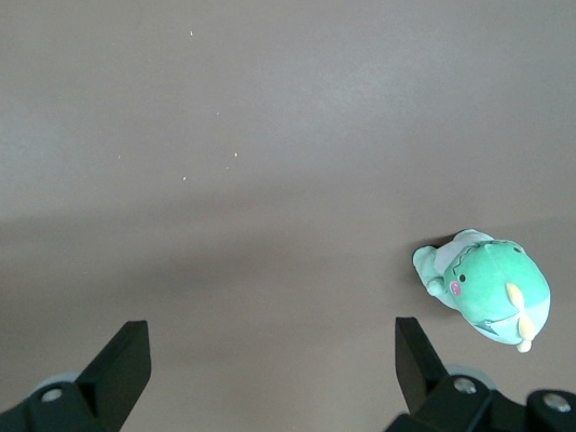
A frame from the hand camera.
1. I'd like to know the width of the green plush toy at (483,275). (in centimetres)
around 9.6cm
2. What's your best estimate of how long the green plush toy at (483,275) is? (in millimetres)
around 149mm
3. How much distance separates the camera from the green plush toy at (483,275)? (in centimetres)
around 43.8cm
